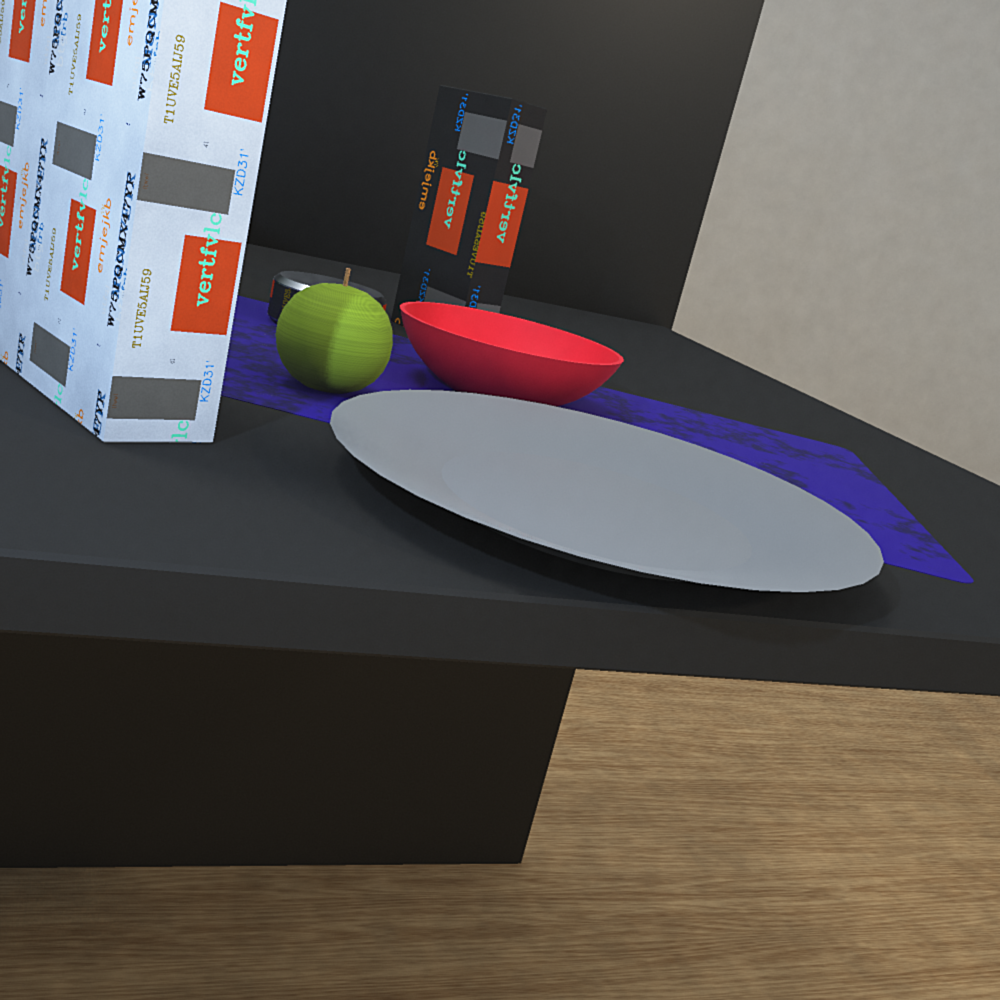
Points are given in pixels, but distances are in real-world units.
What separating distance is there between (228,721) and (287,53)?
805 millimetres

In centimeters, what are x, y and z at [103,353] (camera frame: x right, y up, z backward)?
(-16.7, 6.2, -47.0)

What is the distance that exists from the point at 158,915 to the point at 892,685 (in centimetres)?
115.6

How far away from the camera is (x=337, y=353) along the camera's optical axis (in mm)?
620

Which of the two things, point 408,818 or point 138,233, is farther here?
point 408,818

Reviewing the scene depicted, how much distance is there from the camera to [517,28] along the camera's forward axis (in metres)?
1.24

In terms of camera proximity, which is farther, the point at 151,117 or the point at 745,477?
the point at 745,477

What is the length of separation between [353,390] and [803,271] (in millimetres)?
3875

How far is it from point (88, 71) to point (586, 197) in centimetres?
92.6

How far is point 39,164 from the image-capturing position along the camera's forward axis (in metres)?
0.51

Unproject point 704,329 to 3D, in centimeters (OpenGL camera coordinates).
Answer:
(78.3, 65.3, -427.9)

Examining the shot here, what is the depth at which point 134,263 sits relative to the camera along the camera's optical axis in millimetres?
453

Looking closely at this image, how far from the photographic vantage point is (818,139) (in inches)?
160.91

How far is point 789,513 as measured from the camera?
582 mm

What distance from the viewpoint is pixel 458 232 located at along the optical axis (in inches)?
34.95

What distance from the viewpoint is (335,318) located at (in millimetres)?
619

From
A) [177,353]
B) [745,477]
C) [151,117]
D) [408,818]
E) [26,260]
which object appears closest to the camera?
[151,117]
